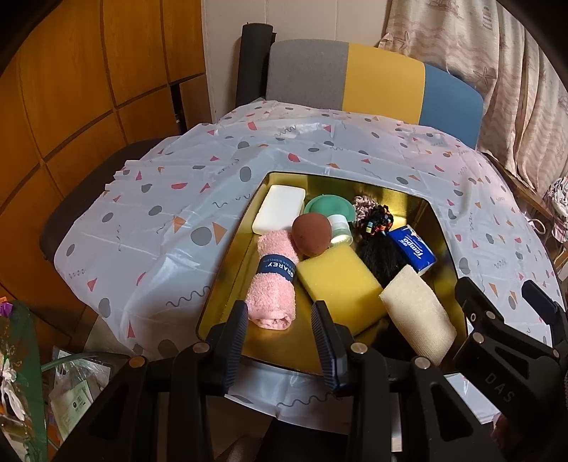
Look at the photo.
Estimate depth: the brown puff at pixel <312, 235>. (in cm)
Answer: I'd estimate 24.8 cm.
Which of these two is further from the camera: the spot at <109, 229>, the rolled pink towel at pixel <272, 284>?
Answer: the spot at <109, 229>
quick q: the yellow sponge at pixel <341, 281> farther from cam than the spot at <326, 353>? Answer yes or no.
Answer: Yes.
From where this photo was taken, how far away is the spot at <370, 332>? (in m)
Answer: It's roughly 0.219 m from the lens.
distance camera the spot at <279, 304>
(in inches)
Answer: Roughly 8.2 in from the viewpoint.
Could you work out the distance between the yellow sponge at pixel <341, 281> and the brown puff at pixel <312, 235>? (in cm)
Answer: About 6.2 cm apart.
